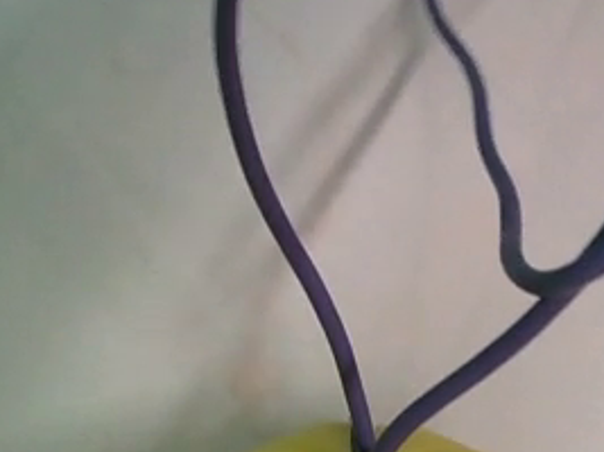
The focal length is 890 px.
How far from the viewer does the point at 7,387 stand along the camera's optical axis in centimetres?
10.1

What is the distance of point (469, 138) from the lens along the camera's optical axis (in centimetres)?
11.4

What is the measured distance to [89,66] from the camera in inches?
4.54

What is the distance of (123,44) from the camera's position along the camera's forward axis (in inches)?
4.59

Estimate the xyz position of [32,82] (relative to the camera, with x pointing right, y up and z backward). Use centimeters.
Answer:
(-3.4, 1.8, -11.4)

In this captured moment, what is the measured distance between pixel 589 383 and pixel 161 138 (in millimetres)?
59

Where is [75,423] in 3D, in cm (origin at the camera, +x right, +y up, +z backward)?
(-2.4, -2.1, -10.0)

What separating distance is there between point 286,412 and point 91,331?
24mm

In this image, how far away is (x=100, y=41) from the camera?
0.382ft

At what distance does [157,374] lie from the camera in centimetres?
10.2

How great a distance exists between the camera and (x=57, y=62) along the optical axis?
0.378 feet

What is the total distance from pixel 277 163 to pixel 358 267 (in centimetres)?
1.7

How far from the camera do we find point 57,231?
10.7 centimetres

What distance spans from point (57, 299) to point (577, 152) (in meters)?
0.067

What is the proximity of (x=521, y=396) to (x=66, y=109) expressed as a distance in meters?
0.065

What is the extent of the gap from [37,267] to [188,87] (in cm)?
2.9

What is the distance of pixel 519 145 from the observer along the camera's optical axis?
11.4 cm

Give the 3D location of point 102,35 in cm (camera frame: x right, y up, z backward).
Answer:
(-2.6, 2.5, -11.7)
